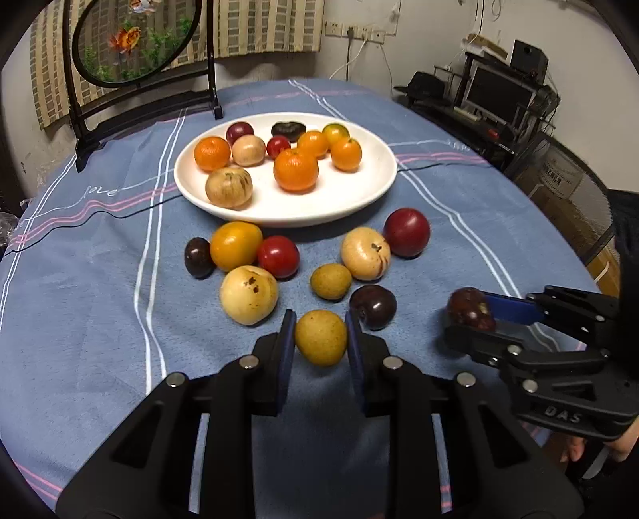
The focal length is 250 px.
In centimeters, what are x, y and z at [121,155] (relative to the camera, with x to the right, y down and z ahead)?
(-36.2, -18.0, 31.2)

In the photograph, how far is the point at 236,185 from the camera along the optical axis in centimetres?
20.2

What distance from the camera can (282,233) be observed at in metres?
0.21

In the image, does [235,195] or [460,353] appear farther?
[235,195]

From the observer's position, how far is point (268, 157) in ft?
0.95

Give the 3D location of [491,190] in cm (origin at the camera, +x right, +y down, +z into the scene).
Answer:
(25.9, -9.5, 29.3)

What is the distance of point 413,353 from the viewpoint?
0.491 ft

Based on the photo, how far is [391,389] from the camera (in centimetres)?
6.8

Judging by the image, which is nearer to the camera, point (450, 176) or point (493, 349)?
point (493, 349)

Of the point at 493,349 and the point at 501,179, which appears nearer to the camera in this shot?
the point at 493,349

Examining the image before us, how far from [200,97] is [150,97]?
0.72 metres

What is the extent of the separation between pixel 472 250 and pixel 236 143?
0.29m

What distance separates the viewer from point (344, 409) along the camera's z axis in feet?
0.40

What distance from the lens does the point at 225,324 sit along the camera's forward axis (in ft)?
0.50

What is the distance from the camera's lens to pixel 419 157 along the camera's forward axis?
32.2cm

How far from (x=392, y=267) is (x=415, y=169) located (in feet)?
0.58

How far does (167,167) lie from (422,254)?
0.34 metres

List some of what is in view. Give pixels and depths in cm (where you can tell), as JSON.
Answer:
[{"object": "dark plum", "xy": [374, 306], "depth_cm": 15.1}, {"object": "white plate", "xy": [372, 188]}, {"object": "blue striped tablecloth", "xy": [100, 300]}]
